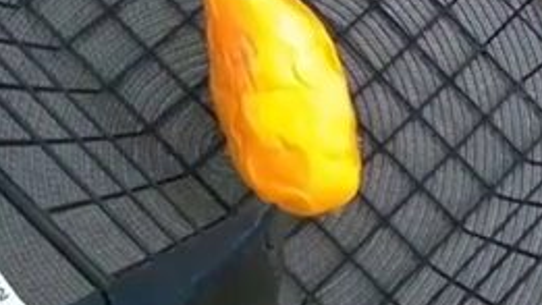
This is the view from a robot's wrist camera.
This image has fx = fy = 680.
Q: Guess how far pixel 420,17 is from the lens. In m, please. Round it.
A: 0.36 meters.
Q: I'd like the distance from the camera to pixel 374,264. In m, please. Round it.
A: 0.34 meters.
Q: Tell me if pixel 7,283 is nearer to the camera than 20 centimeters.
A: No.
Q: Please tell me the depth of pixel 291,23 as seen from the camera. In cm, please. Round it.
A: 30 centimeters.
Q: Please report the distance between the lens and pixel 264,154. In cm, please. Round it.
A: 30 centimeters.
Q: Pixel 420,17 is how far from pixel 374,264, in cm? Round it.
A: 13 centimeters.
